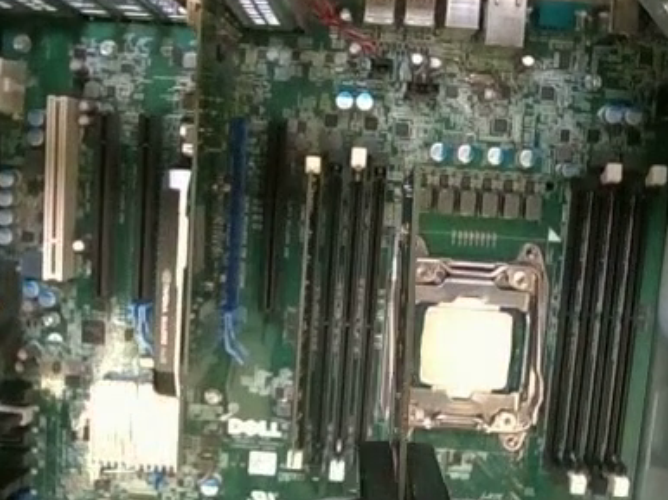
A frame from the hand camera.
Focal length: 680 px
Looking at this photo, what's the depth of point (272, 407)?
Around 33.8 cm.
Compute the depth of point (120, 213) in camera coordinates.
Around 33.1 cm.
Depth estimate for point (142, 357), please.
Around 33.7 cm.
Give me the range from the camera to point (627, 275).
Around 32.1 cm.
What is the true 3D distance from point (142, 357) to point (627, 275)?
Around 23.8 cm.
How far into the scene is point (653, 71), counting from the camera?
Around 31.5 cm.
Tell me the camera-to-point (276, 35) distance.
Around 32.1 cm.
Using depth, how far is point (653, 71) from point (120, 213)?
Around 26.2 cm.
